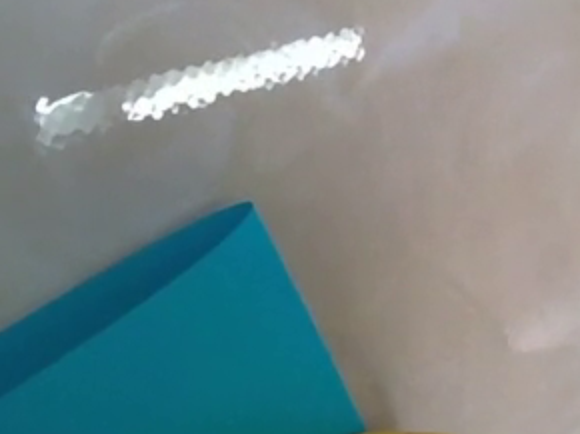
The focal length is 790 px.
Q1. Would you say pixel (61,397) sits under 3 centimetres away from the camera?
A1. Nope

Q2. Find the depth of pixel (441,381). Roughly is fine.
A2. ~10 centimetres

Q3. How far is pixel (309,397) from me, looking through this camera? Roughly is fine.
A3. ~8 centimetres

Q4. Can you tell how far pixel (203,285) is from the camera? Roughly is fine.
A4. ~8 centimetres

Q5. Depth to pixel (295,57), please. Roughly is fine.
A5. ~8 centimetres

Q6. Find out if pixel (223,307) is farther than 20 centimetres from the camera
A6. Nope

